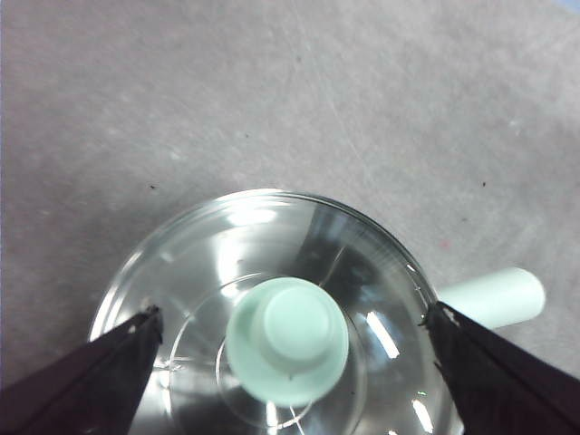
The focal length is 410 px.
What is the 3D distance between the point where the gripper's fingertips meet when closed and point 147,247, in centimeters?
10.1

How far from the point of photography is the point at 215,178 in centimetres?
38.0

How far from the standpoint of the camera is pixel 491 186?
1.391 feet

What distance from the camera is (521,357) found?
3.45 inches

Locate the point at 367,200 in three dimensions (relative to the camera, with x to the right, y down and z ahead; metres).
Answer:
(0.068, -0.016, 0.395)

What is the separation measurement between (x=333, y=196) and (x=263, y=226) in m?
0.182

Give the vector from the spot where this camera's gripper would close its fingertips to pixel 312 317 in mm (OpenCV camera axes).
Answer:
(4, 6, 24)

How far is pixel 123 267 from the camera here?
18.7 centimetres

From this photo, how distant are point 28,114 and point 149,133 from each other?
0.110 m

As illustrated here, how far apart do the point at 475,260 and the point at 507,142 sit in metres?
0.157

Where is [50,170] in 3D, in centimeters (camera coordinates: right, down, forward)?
(-21.4, -4.1, 36.0)

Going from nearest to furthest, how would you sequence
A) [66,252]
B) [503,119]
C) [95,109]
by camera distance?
[66,252] → [95,109] → [503,119]

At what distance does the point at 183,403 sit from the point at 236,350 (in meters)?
0.071

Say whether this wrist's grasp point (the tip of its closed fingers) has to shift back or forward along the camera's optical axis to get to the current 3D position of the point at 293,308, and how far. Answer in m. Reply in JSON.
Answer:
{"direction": "forward", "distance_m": 0.024}

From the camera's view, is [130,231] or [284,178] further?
[284,178]

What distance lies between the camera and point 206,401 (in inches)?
8.42

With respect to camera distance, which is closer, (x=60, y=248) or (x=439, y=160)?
(x=60, y=248)

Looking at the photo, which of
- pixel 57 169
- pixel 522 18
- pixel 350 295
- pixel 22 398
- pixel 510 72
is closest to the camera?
pixel 22 398

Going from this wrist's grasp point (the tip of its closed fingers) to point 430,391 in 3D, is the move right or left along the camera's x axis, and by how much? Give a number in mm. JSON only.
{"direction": "right", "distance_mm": 59}

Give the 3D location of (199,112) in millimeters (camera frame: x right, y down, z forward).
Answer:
(-97, -105, 412)

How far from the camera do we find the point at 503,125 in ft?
1.531

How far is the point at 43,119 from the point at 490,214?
435 millimetres

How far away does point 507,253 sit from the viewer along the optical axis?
0.390 metres

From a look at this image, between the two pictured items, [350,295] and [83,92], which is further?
[83,92]

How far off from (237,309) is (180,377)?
0.235 ft

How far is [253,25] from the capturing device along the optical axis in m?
0.481

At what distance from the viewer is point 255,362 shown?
0.512 feet
